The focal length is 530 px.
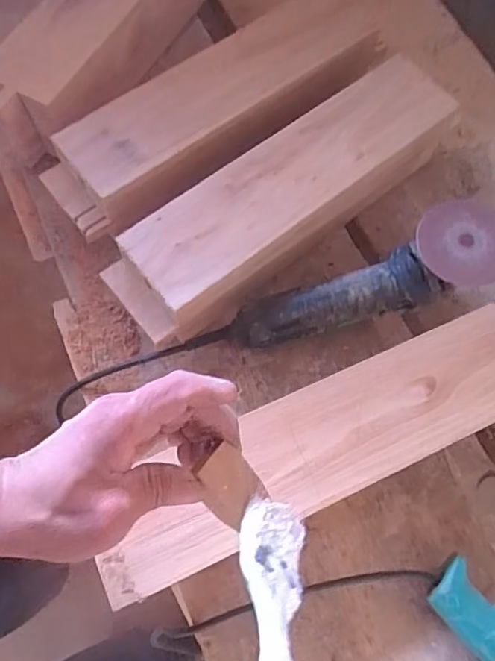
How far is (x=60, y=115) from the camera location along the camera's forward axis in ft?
2.106

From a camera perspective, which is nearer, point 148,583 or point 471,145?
point 148,583

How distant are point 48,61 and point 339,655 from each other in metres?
0.714

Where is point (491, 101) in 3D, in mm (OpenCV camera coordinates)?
(335, -313, 724)

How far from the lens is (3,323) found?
1.347 m

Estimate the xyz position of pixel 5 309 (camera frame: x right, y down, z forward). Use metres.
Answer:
(-0.622, -0.053, 1.358)

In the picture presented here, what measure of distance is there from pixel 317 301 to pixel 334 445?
0.161m

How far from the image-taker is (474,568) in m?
0.523

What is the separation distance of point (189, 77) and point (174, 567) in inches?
20.45

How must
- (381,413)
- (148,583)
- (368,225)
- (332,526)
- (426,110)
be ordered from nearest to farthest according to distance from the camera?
(148,583)
(381,413)
(332,526)
(426,110)
(368,225)

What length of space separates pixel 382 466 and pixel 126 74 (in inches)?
23.66

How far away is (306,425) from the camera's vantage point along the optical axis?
18.36 inches

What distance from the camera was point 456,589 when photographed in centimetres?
47.5

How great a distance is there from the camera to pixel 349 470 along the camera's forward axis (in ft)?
1.484

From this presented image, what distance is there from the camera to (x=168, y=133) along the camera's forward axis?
0.580m

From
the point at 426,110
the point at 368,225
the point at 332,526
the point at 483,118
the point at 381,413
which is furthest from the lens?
the point at 483,118

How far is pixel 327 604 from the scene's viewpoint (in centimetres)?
50.4

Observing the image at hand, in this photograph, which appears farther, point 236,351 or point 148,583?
point 236,351

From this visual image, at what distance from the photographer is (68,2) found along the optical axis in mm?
662

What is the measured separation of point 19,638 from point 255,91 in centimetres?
105.9

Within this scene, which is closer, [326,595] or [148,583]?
[148,583]

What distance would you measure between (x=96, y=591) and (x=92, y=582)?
23 mm

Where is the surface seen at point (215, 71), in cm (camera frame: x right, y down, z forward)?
(-3.8, -30.2, 61.6)
